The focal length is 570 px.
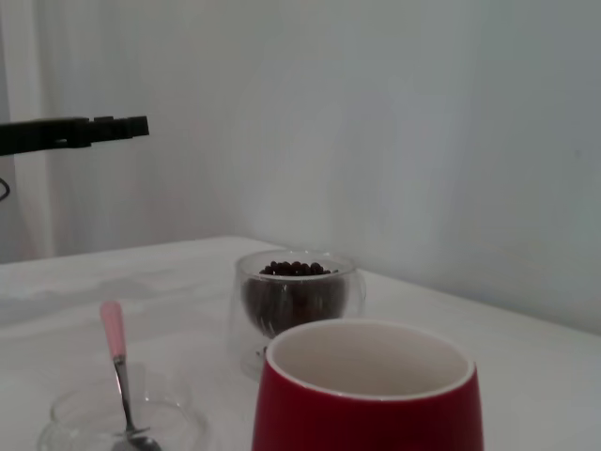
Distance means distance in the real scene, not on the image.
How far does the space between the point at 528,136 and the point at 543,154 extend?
0.021 meters

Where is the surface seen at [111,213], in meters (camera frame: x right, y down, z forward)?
(-0.391, -0.026, 1.142)

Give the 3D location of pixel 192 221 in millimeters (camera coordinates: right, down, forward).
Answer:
(-189, -9, 936)

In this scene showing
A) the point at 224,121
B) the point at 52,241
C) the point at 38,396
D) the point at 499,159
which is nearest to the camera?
the point at 38,396

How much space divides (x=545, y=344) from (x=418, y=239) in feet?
0.617

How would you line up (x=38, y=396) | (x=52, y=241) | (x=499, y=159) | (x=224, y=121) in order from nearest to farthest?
(x=38, y=396) → (x=499, y=159) → (x=224, y=121) → (x=52, y=241)

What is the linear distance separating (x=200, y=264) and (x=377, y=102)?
0.282 m

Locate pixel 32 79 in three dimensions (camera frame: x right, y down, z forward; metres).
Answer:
(-0.586, -0.315, 1.226)

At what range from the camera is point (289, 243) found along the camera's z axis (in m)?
0.767

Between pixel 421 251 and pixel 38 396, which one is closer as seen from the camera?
pixel 38 396

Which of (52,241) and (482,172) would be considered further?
(52,241)

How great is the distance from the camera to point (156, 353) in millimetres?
444

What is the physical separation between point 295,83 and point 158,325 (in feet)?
1.161

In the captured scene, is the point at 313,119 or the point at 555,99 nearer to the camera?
the point at 555,99

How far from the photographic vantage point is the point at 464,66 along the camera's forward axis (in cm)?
53.9

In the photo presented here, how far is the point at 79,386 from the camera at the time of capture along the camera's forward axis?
0.392 meters

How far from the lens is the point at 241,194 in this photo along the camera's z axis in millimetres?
825

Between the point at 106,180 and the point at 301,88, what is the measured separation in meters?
0.586

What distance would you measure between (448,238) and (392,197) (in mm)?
79

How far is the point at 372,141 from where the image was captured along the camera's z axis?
0.635 meters

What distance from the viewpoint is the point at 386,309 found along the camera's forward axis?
1.750ft

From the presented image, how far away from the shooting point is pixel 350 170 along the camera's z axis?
0.665 m

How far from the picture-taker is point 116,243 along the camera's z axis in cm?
114.9
